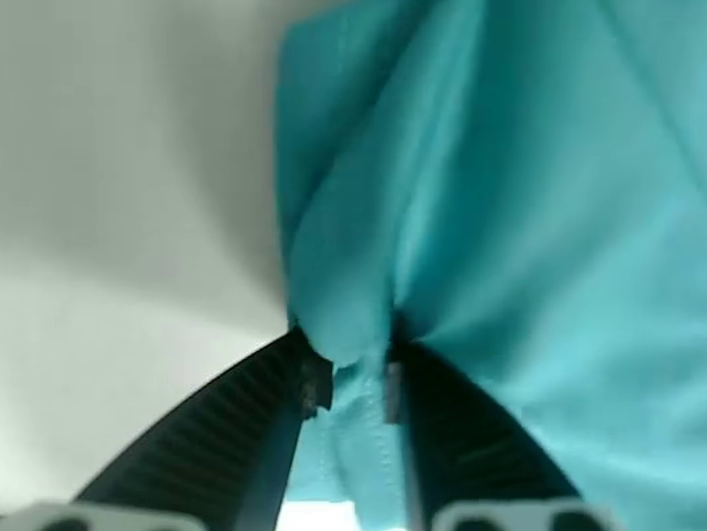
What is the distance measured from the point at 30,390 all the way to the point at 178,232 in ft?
0.190

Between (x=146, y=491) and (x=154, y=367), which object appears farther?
(x=154, y=367)

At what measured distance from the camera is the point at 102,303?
0.377 ft

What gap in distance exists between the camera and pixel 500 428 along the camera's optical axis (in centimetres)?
9.9

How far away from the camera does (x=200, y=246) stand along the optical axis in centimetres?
10.7

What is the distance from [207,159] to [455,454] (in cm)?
6.1

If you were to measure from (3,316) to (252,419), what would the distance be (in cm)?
5.8

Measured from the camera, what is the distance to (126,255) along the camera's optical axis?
0.108 metres

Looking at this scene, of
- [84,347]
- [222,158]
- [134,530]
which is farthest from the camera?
[84,347]

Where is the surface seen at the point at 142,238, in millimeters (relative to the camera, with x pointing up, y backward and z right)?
(5, -106, -37)

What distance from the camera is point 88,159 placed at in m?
0.097

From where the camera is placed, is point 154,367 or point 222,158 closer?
point 222,158

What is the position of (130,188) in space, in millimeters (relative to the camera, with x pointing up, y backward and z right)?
(13, -100, -37)

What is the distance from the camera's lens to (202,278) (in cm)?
11.1

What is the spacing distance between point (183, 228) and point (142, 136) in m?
0.017

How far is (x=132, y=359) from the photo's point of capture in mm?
123

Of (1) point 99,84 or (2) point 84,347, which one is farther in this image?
(2) point 84,347

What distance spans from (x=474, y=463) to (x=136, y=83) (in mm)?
76

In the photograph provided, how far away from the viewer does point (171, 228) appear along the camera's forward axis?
105 millimetres

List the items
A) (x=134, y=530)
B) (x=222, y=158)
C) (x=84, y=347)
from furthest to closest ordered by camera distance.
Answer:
(x=84, y=347) > (x=222, y=158) > (x=134, y=530)

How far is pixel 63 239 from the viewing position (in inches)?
4.21

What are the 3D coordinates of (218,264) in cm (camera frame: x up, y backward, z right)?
(0.0, -11.0, -2.5)

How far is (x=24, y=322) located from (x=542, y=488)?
10.0 centimetres
